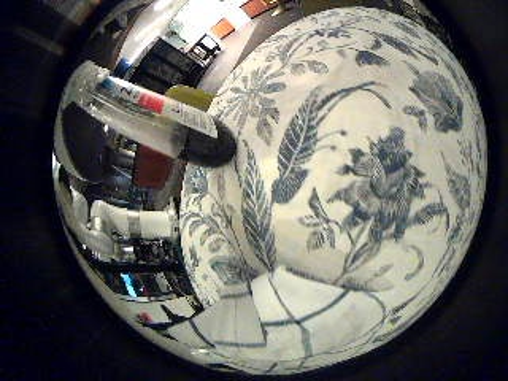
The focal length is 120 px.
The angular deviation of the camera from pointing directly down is 37 deg.
